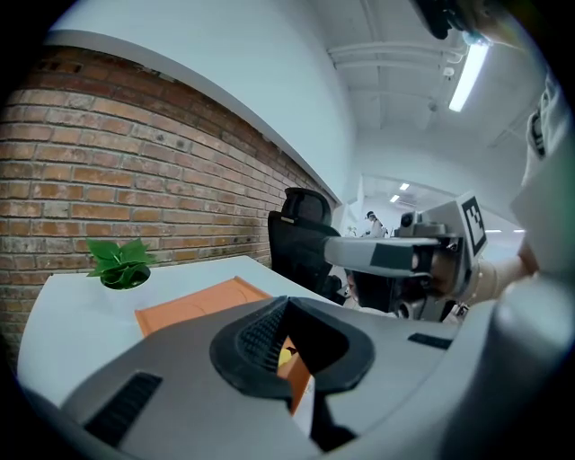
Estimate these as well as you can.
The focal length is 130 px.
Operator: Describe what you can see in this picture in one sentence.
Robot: A gripper reaches over a white table holding a leafy green plant and a flat orange item, with a brick wall, a black office chair and another robotic device in the background.
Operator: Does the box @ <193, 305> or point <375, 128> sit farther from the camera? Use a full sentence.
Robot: For the box @ <193, 305> versus point <375, 128>, the deeper object is point <375, 128>.
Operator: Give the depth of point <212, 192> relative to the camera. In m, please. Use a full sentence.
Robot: The distance from the camera to point <212, 192> is 0.60m.
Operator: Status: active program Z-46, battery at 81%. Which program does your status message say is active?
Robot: The active program is Z-46.
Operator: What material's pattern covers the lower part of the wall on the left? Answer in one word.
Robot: Brick
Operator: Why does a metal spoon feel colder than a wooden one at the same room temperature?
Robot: Metal conducts heat away from your hand faster than wood does.
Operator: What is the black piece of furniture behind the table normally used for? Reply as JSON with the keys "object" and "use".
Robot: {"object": "office chair", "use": "sitting on"}
